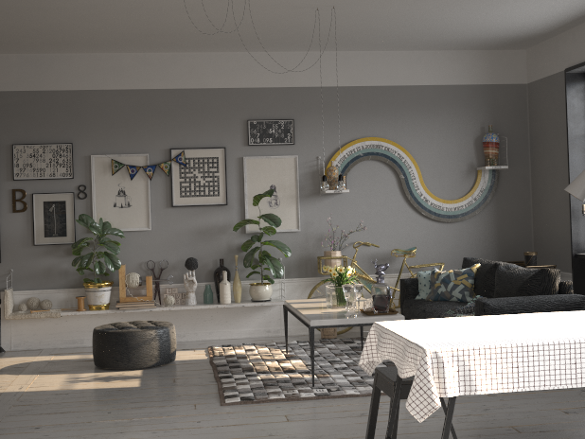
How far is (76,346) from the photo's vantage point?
852cm

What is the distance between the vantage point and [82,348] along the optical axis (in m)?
8.43

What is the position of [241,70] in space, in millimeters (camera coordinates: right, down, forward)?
(-533, -1569, 8775)

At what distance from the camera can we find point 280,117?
29.0 ft

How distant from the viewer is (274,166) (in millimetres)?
8808

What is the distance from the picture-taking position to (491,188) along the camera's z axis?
30.0 feet

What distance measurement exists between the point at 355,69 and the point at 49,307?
401 cm

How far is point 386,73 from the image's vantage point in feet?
29.5

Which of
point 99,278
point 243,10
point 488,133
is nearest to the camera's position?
point 243,10

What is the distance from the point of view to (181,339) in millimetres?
8689

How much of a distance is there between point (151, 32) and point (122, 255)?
2.34 m

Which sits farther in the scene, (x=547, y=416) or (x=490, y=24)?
(x=490, y=24)

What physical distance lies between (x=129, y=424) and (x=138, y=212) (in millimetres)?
3598

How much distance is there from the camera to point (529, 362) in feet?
10.6

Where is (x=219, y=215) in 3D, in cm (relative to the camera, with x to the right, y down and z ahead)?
(-77, -5, 875)

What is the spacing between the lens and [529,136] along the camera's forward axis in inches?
363

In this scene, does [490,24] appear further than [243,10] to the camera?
Yes

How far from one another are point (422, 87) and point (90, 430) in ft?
17.8

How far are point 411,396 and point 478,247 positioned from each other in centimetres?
623

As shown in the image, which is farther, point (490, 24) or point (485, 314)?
point (490, 24)

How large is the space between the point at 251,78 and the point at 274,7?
1.96 metres

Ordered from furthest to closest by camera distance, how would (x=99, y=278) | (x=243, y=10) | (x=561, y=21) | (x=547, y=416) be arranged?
(x=99, y=278) → (x=561, y=21) → (x=243, y=10) → (x=547, y=416)

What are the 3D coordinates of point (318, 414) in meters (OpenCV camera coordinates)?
(0.17, 1.26, 5.41)
